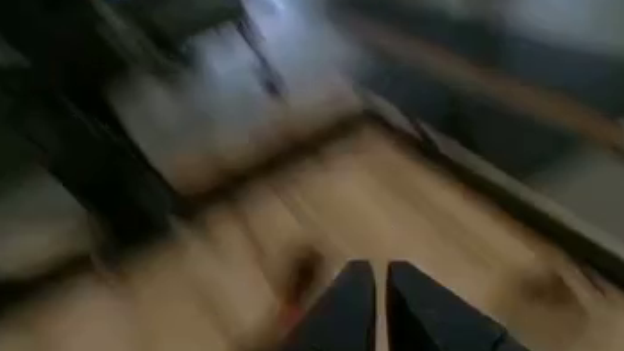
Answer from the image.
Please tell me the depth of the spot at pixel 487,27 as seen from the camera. 3.004 m
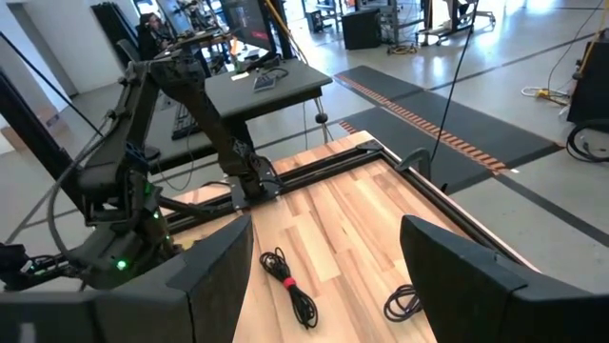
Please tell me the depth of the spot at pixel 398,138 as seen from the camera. 2.593 m
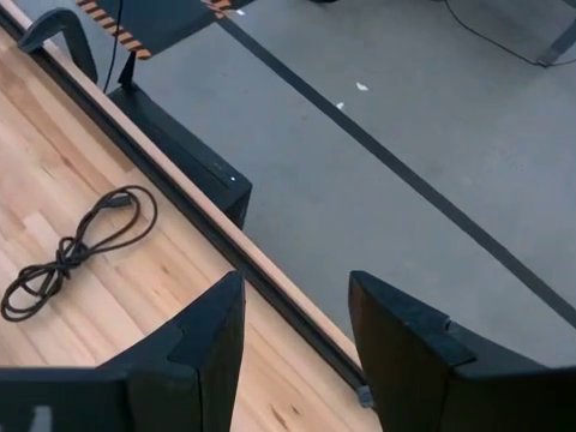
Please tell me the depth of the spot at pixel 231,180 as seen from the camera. 0.976 m
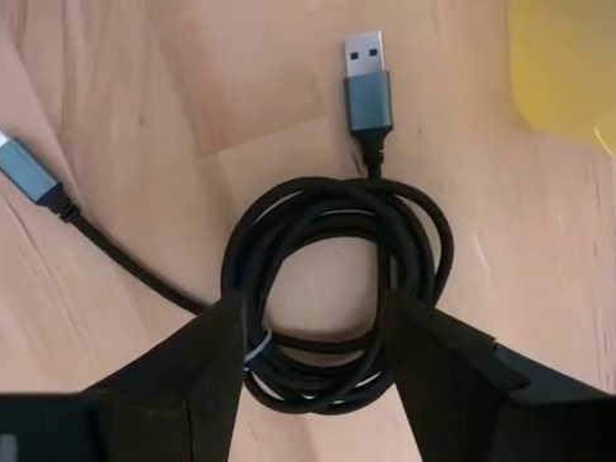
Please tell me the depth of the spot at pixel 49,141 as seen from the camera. 0.138 m
